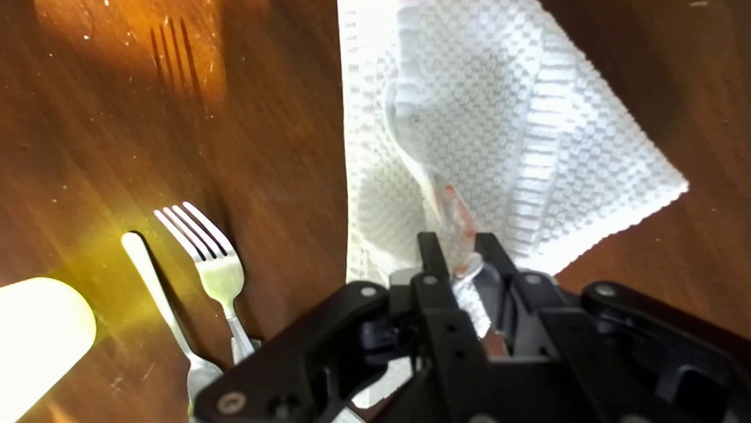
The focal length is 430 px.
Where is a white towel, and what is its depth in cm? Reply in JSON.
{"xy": [469, 106], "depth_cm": 18.1}
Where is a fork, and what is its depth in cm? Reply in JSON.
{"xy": [222, 276], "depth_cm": 24.9}
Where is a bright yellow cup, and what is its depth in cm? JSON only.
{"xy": [40, 346], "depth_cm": 23.7}
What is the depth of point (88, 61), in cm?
22.6
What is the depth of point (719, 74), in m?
0.184
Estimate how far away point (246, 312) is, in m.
0.258
